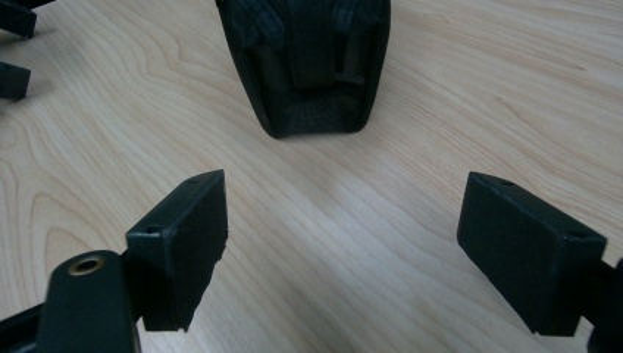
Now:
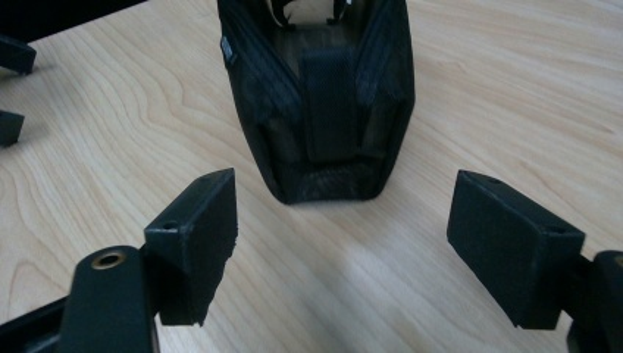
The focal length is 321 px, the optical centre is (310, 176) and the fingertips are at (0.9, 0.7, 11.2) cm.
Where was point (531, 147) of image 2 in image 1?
[506, 85]
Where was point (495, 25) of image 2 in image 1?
out of view
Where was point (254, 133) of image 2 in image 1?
[243, 59]
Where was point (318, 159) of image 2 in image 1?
[302, 86]
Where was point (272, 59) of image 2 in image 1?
out of view
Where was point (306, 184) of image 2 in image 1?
[294, 116]
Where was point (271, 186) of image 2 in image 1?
[262, 119]
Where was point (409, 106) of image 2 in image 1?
[384, 32]
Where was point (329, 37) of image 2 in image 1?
out of view
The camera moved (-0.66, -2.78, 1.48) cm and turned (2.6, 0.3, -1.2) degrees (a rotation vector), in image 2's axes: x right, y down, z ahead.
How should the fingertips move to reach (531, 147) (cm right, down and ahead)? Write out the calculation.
Same point in image 1: (506, 85)
Lens distortion: small
Without the rotation = (506, 85) rotated by (-2.6, -0.3, 1.2) degrees = (503, 105)
Shift in y = 105 − 147 = -42 px
Pixels from centre = 105 − 176 = -71 px
Depth = (focal length × move down − pixels from centre × move ahead) ÷ shift = (321 × (-2.78) − (-71) × 1.48) ÷ (-42) = (-892.38 − (-105.08)) ÷ (-42) = -787.3 ÷ (-42) = 18.7 cm
Right of the camera = (x − centre x) × depth ÷ focal length = (531 − 310) × 18.7 ÷ 321 = 12.9 cm
Down from the camera = (y − centre y) × depth ÷ focal length = (147 − 176) × 18.7 ÷ 321 = -1.7 cm
Offset = (right, down, depth) − fingertips = (12.9, -1.7, 18.7) − (0.9, 0.7, 11.2) = (12.0, -2.4, 7.5) cm
Between the fingers? no
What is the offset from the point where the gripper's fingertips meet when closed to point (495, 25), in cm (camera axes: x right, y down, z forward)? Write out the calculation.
Same point in image 1: out of view, so can't triangulate
Depth ≈ 26.9 cm
Right of the camera ≈ 15.7 cm
Down from the camera ≈ -12.8 cm
Offset = (right, down, depth) − fingertips = (15.7, -12.8, 26.9) − (0.9, 0.7, 11.2) = (14.8, -13.5, 15.7) cm
Between the fingers? no
